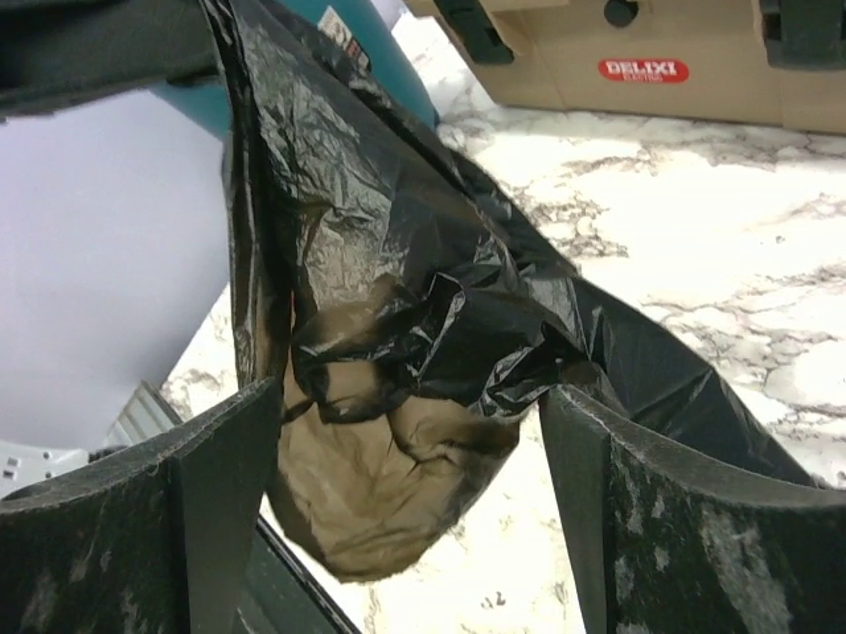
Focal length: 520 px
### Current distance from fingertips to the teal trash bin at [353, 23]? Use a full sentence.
Distance from the claw tips to the teal trash bin is estimated at 45.0 cm.

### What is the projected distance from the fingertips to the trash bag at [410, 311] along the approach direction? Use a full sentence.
The along-axis distance from the fingertips to the trash bag at [410, 311] works out to 2.5 cm.

